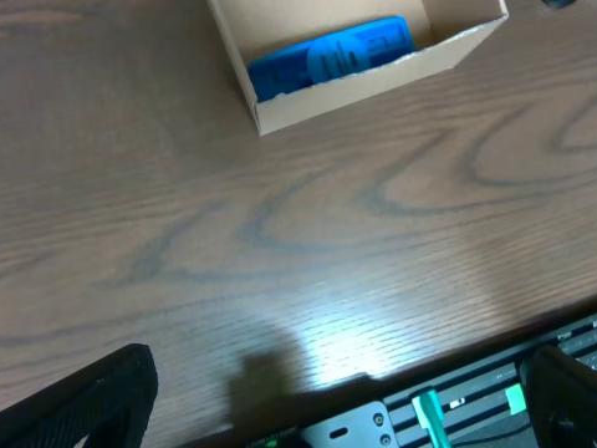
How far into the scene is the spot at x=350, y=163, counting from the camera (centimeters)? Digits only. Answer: 36.3
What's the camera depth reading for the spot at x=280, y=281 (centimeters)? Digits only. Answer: 36.0
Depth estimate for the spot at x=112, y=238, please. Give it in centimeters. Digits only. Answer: 35.5
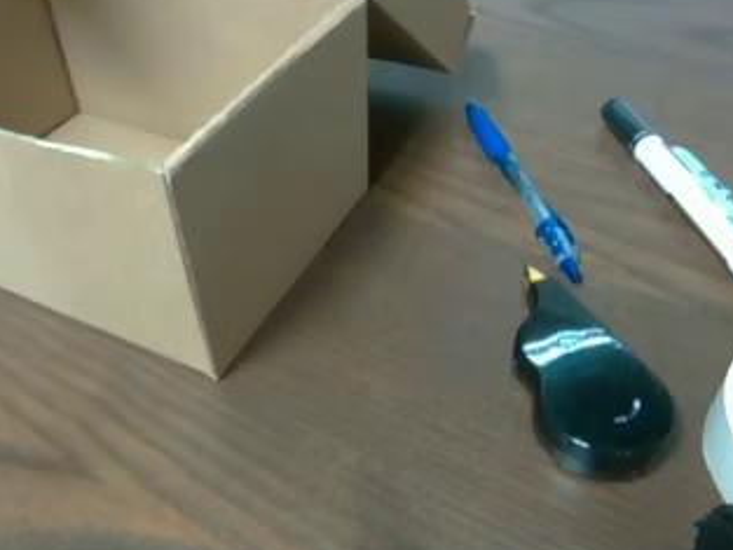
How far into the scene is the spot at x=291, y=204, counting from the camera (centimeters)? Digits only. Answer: 30.3
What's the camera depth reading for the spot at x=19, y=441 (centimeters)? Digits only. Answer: 27.1
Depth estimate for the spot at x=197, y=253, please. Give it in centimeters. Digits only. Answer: 25.0
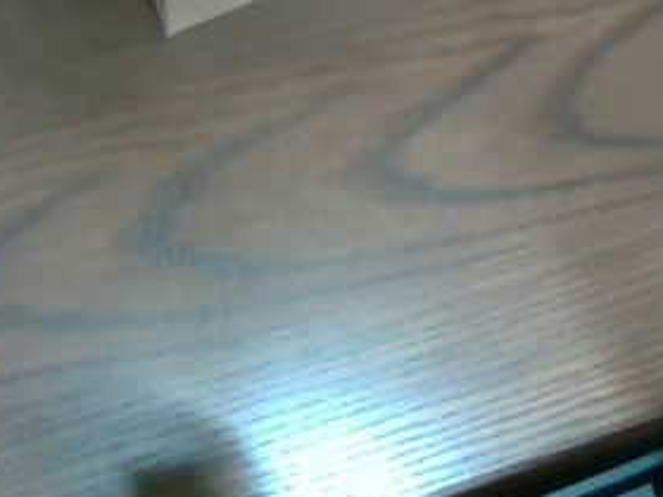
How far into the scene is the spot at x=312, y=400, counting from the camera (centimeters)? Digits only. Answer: 36.7
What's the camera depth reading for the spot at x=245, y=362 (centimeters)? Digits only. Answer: 36.1
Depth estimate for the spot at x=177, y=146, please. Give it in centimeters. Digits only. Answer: 35.4
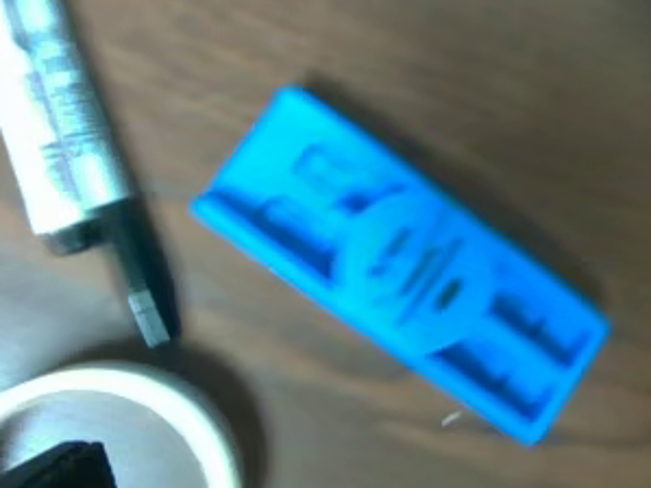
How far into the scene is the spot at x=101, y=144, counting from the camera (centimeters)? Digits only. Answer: 24.5
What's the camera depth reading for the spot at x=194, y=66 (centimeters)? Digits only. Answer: 25.6
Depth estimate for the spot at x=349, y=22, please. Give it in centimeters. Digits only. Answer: 25.9
